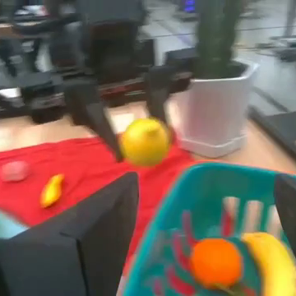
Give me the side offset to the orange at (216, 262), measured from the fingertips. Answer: Right by 2.3 cm.
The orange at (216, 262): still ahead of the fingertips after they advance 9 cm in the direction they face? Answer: Yes.
